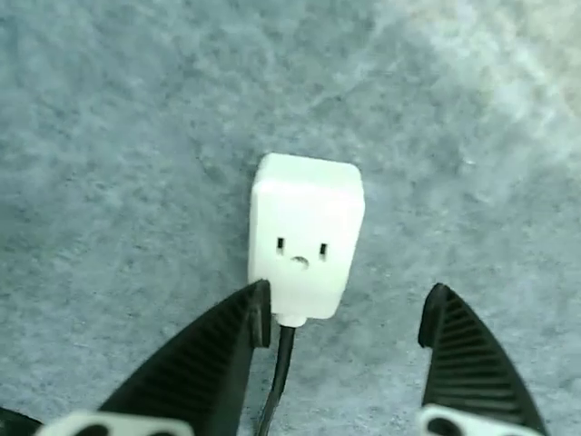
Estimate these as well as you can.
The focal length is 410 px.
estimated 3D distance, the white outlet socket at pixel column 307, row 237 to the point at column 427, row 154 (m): 0.04
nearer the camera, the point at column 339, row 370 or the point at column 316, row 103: point at column 316, row 103
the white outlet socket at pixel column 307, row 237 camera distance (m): 0.12
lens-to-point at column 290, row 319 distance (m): 0.14
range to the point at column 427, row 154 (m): 0.12
